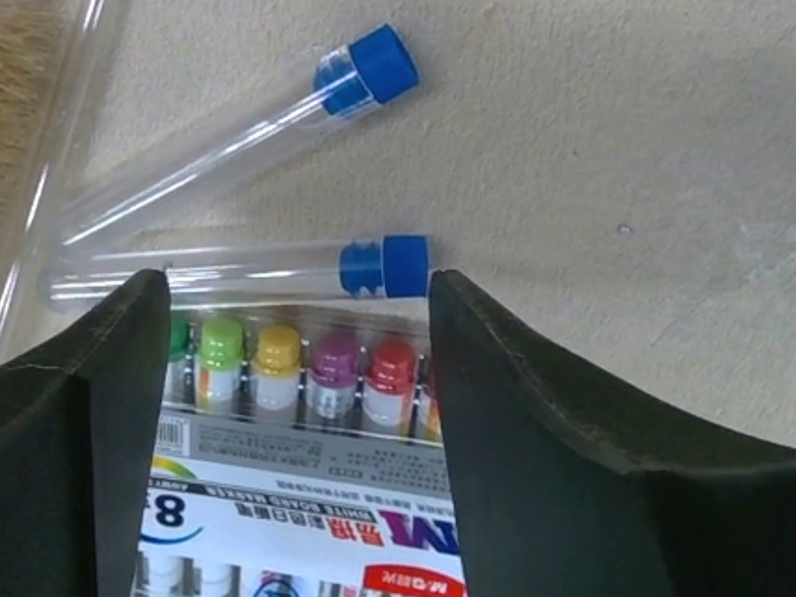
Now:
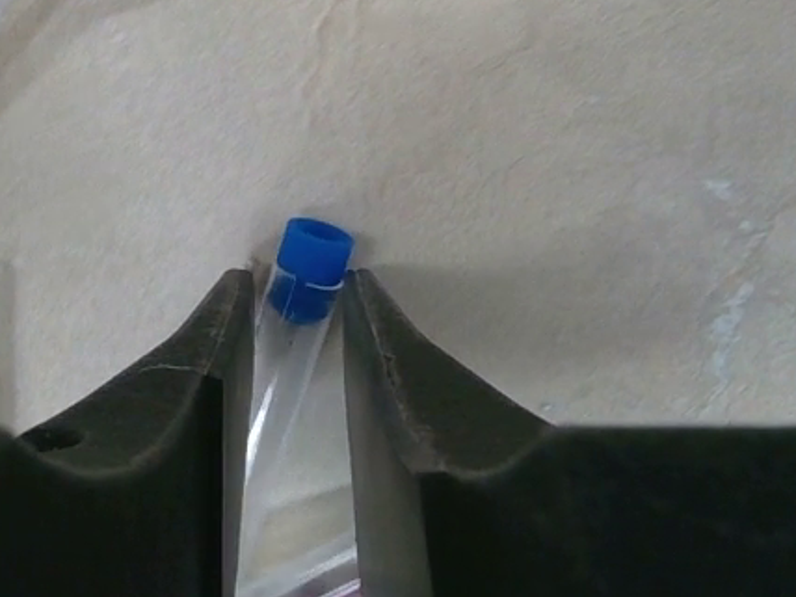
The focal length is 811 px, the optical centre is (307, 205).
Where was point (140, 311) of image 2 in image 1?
[262, 25]
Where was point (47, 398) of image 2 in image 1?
[140, 89]
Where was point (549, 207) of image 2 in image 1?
[703, 28]
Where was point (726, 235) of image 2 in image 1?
out of view
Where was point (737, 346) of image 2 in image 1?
out of view
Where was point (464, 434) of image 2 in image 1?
on the gripper
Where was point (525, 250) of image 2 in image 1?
[663, 66]
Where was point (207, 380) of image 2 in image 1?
on the gripper
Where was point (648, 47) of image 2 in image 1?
out of view
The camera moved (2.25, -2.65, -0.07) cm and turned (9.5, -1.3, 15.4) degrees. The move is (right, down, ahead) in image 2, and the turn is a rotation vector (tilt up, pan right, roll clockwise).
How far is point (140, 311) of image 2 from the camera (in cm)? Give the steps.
Same point in image 1: (262, 25)
Lens distortion: small
With the camera's turn undone = (262, 25) rotated by (-9.5, 1.3, -15.4) degrees = (254, 176)
Shift in y = 176 - 311 = -135 px
Pixels from centre = 176 - 205 = -29 px
Depth = (focal length * move down - pixels from centre * move ahead) / shift = (811 * (-2.65) - (-29) * (-0.07)) / (-135) = (-2149.15 - 2.03) / (-135) = -2151.18 / (-135) = 15.9 cm
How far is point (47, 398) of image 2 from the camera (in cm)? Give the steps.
Same point in image 1: (140, 89)
Lens distortion: small
With the camera's turn undone = (140, 89) rotated by (-9.5, 1.3, -15.4) degrees = (153, 268)
Shift in y = 268 - 398 = -130 px
Pixels from centre = 268 - 205 = 63 px
Depth = (focal length * move down - pixels from centre * move ahead) / shift = (811 * (-2.65) - 63 * (-0.07)) / (-130) = (-2149.15 - (-4.41)) / (-130) = -2144.74 / (-130) = 16.5 cm
